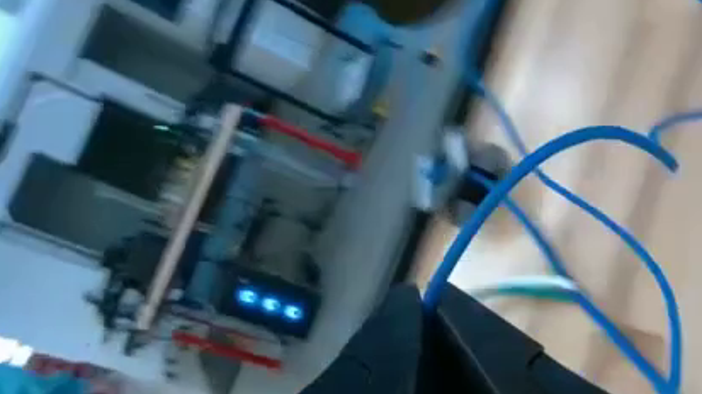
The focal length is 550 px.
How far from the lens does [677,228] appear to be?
24.3 centimetres

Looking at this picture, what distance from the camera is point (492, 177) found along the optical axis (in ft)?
1.238

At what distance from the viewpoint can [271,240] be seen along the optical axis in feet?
11.584

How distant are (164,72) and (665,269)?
3.582 m

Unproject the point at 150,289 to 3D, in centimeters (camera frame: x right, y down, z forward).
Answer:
(-98.3, 45.7, 270.5)

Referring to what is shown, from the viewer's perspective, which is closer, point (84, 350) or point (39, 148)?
point (39, 148)

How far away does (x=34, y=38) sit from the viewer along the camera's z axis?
3.559 meters

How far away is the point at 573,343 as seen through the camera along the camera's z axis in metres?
0.267

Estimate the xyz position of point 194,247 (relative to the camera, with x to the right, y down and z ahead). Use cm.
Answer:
(-84.5, 27.4, 299.4)

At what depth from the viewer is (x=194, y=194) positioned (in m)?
2.815

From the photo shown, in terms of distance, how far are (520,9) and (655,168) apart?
24.1 centimetres

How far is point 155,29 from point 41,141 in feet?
3.403

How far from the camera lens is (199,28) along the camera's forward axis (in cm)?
336.0

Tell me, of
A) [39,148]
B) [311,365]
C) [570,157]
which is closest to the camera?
[570,157]

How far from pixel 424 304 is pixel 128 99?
3.729 metres

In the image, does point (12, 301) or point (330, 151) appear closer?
point (330, 151)

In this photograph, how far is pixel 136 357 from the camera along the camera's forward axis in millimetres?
4562

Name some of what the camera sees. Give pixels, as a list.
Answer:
- thin blue cord [617, 231]
